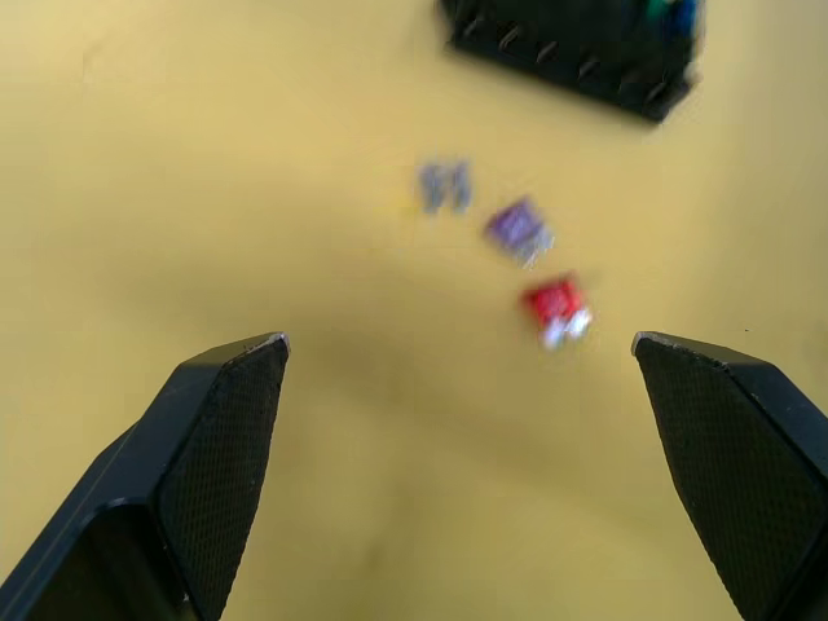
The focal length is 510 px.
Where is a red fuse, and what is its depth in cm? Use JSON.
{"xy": [556, 303], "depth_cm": 16.0}
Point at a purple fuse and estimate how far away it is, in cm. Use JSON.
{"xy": [515, 227], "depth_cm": 17.3}
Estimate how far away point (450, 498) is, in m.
0.113
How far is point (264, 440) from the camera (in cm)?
8.8
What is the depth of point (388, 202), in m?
0.170
